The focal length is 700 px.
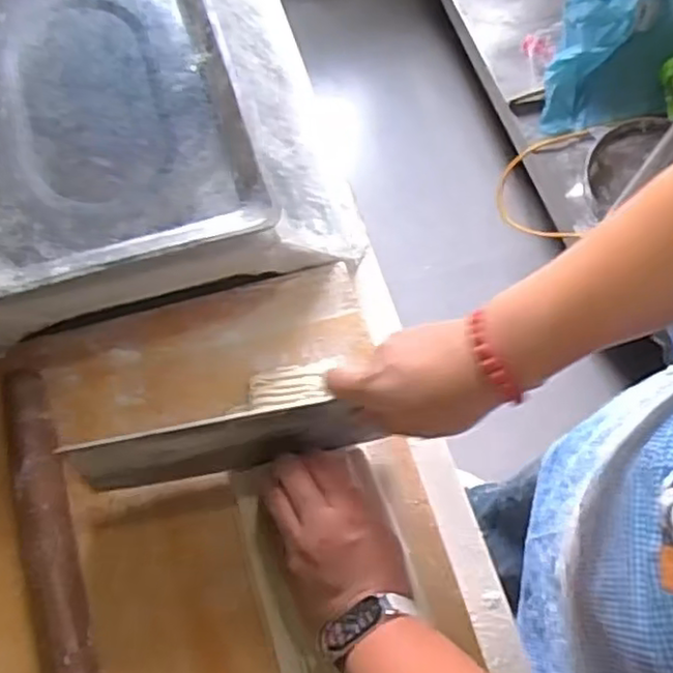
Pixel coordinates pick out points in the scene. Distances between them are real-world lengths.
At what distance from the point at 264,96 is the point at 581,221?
90.3 centimetres

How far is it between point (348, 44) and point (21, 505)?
1556 mm

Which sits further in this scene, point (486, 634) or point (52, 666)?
point (486, 634)

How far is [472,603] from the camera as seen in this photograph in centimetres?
56.0

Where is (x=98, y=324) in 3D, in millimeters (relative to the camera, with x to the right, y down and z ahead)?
(-199, -10, 579)

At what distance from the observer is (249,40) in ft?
2.219

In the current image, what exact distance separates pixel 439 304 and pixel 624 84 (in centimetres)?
58.1

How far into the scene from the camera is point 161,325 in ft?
1.929

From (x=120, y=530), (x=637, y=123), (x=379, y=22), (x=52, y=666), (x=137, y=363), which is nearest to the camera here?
(x=52, y=666)

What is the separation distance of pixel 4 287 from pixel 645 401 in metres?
0.510

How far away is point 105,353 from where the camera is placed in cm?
57.4

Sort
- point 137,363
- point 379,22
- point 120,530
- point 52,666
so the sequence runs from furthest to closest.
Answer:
point 379,22, point 137,363, point 120,530, point 52,666

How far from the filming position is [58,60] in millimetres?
589

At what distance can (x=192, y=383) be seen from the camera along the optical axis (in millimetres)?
567

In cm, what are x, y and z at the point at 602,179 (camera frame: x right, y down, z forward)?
(55.4, -32.8, 145.1)

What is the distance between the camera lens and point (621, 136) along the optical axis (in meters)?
1.385

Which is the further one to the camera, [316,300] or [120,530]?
[316,300]

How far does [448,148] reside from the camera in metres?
1.676

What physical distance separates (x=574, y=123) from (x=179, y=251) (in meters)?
1.159

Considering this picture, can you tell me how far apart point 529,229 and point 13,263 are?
3.552 ft

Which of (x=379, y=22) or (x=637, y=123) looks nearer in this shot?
(x=637, y=123)

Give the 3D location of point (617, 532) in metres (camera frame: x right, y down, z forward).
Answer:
(0.155, 0.108, 0.391)

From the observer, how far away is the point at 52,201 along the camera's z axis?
21.08 inches
